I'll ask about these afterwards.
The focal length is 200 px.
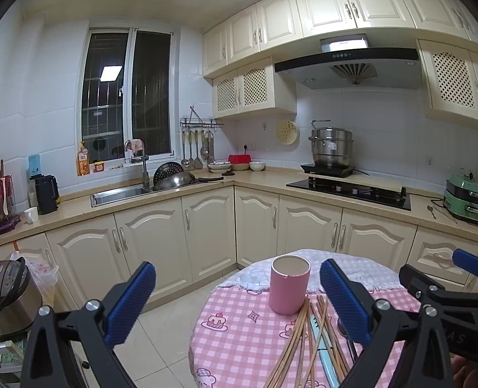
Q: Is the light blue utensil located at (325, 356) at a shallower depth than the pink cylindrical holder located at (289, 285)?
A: yes
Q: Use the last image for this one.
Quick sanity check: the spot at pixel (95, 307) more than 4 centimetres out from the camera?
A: yes
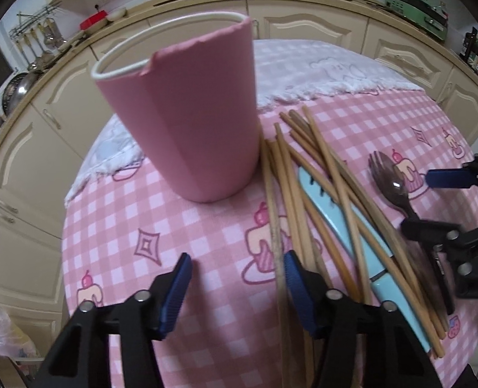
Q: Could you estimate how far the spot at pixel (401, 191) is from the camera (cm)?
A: 12.2 centimetres
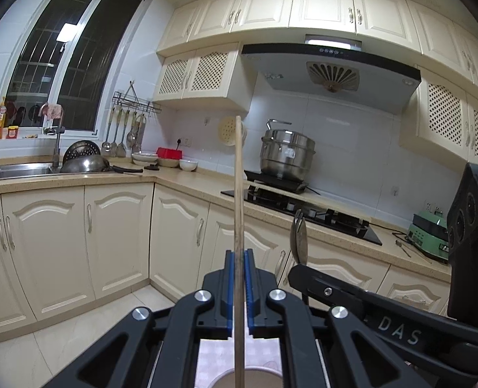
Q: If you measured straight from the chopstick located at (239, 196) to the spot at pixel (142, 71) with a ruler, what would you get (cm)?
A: 171.3 centimetres
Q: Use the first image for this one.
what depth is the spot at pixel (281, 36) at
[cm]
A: 105.3 centimetres
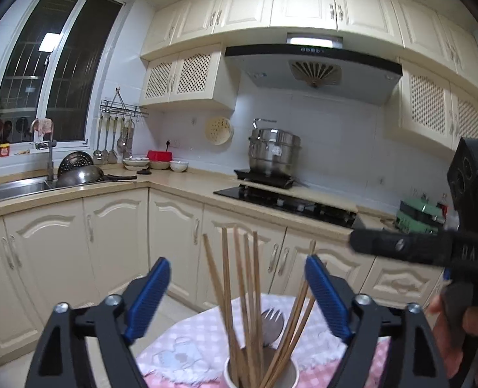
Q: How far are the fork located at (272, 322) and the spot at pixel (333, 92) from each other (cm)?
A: 137.0 centimetres
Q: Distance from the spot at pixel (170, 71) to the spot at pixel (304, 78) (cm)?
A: 98.0 centimetres
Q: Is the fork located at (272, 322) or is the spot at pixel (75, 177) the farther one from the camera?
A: the spot at pixel (75, 177)
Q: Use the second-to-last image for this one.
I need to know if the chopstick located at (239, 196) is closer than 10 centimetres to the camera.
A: no
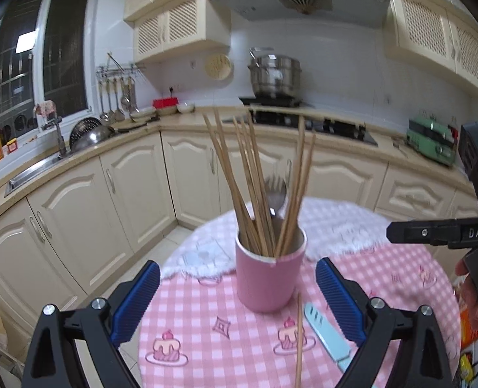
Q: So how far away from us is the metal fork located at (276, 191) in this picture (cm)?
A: 24.8 centimetres
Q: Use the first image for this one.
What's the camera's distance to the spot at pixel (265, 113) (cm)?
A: 167.1 centimetres
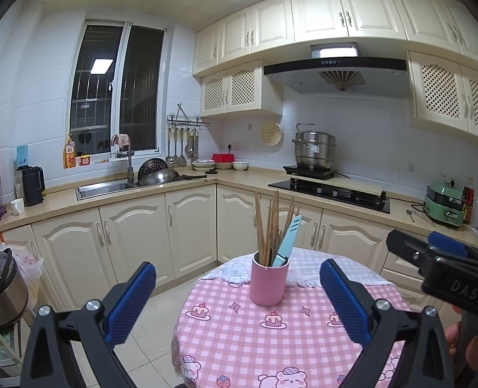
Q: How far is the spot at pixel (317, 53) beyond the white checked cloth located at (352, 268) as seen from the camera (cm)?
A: 45.7 centimetres
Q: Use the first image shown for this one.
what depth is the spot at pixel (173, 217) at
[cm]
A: 119.1 centimetres
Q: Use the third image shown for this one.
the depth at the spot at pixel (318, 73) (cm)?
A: 90.9 centimetres
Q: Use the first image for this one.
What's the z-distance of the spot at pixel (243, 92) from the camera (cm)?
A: 157.6 centimetres
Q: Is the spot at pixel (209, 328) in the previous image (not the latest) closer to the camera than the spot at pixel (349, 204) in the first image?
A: yes
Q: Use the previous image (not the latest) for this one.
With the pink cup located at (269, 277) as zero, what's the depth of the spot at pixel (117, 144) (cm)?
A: 68.6 centimetres
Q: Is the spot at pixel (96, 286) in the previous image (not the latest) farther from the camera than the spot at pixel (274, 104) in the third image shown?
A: no
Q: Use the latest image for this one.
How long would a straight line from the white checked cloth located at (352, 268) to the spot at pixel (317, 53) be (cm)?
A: 123.1 centimetres
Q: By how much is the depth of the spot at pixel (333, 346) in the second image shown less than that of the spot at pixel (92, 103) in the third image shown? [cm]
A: 104.7 centimetres
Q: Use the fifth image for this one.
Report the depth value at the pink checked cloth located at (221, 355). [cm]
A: 18.1 centimetres
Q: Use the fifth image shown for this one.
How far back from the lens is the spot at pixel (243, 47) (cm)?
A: 118.6 centimetres
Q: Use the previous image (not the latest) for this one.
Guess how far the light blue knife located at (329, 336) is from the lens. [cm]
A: 18.8 centimetres
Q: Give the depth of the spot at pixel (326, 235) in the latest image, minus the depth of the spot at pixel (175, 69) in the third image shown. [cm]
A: -35.1 centimetres
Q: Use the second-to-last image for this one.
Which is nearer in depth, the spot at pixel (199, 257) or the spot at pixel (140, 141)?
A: the spot at pixel (199, 257)
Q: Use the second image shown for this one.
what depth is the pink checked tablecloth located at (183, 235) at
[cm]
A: 13.6 centimetres
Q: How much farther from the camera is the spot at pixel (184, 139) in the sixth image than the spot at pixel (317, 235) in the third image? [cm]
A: 117.4 centimetres
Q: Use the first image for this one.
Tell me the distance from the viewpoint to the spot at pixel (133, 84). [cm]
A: 140.1 centimetres
